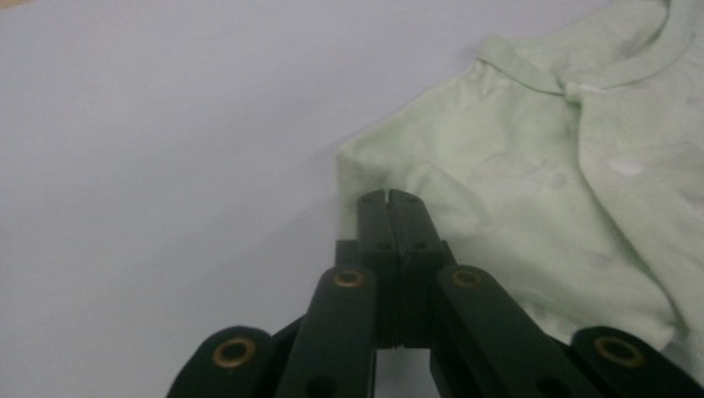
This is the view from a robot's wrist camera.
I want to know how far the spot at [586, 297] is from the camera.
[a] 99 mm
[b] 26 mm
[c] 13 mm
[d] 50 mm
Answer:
a
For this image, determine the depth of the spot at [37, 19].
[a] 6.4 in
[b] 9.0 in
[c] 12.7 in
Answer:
a
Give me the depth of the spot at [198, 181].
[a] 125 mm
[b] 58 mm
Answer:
a
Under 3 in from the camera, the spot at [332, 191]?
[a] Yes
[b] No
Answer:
b
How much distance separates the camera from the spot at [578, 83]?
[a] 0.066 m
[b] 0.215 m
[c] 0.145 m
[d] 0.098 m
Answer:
c
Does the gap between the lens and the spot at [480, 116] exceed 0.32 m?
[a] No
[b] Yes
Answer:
a
